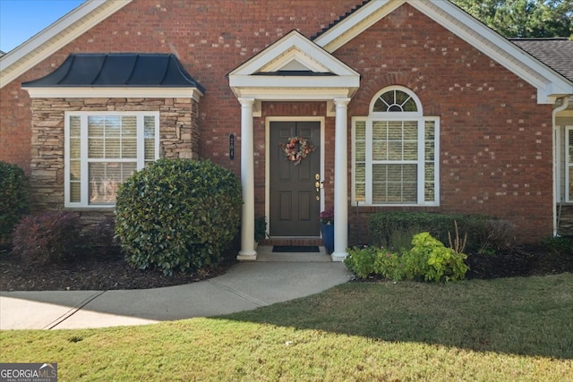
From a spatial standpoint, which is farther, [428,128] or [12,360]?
[428,128]

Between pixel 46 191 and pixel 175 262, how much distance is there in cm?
380

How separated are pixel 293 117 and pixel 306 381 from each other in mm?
6063

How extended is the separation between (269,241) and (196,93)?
3.47m

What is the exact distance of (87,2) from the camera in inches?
309

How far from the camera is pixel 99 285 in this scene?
5547 millimetres

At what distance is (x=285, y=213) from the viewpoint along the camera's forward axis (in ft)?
27.1

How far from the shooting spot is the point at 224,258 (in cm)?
661

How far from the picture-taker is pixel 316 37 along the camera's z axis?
756cm

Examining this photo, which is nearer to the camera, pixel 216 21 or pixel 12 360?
pixel 12 360

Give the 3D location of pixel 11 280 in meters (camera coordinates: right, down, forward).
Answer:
(-4.23, 1.37, 5.76)

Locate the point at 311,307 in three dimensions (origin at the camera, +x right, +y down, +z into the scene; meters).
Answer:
(0.29, 1.39, 4.49)

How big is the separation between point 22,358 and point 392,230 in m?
5.56

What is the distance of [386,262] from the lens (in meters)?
5.64

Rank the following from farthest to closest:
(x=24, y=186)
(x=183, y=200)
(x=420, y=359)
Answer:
(x=24, y=186)
(x=183, y=200)
(x=420, y=359)

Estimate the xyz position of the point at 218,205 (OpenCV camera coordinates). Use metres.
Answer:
(-1.11, 0.23, 6.06)

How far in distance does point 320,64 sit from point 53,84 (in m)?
5.18

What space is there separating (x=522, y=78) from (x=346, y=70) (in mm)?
4020

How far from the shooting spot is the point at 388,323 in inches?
155

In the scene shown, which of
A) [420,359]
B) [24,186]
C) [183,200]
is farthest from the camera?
[24,186]

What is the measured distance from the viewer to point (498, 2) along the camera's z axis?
2375cm

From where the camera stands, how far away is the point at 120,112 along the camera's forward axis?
24.8 ft

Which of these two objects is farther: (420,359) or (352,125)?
(352,125)
